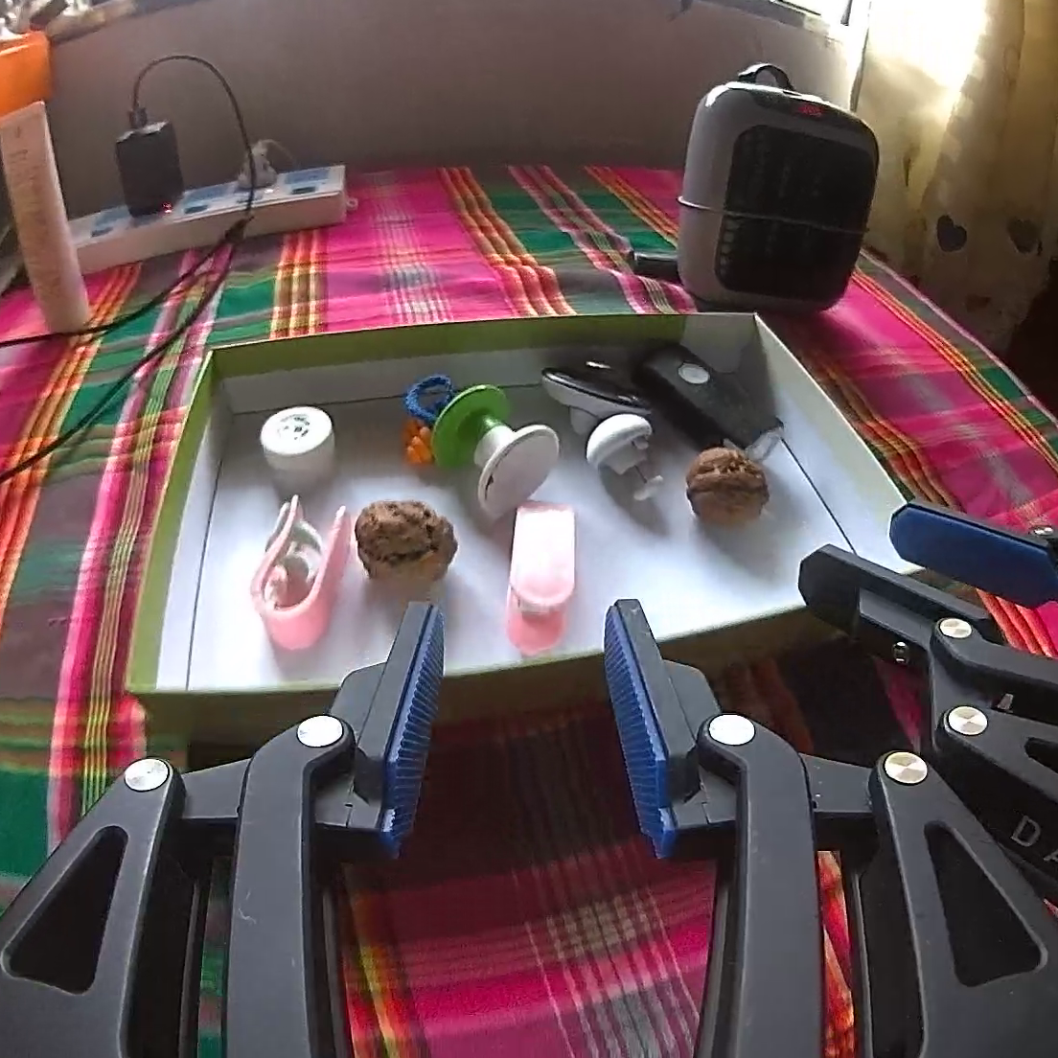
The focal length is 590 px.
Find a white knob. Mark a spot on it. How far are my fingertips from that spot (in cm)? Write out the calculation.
Where the fingertips would meet: at (521, 621), depth: about 13.1 cm
White knob: at (618, 445), depth: about 20.4 cm
Ahead = object depth - fingertip depth = 20.4 - 13.1 = 7.3 cm
Right of the fingertips: about 3.4 cm
Down from the fingertips: about -4.3 cm
Straight-line distance = sqrt(ahead^2 + right^2 + down^2) = sqrt(7.3^2 + 3.4^2 + (-4.3)^2) = 9.1 cm
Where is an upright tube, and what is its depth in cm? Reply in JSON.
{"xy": [42, 219], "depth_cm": 22.9}
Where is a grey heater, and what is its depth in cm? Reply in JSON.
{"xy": [776, 209], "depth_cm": 27.5}
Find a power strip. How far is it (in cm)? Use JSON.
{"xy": [216, 214], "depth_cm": 34.6}
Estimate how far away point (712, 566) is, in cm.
19.3
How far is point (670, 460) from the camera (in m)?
0.227
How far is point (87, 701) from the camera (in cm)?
13.8
